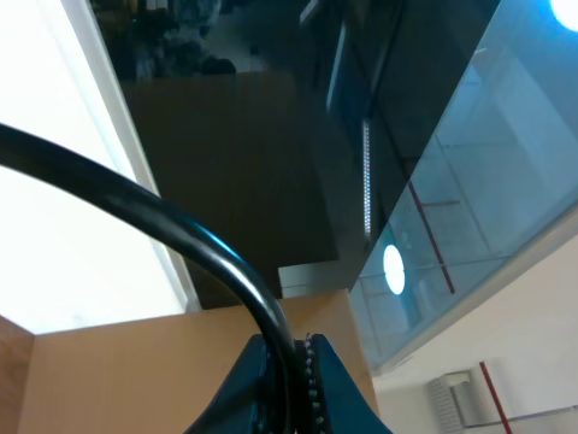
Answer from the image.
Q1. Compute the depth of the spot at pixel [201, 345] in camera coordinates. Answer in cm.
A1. 92.3 cm

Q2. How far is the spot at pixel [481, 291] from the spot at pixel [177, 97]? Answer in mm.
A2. 1252 mm

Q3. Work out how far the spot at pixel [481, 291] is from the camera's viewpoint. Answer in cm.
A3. 135.3 cm

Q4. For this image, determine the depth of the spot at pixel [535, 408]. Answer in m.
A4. 2.438 m

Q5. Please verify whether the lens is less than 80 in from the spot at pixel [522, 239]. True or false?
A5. true

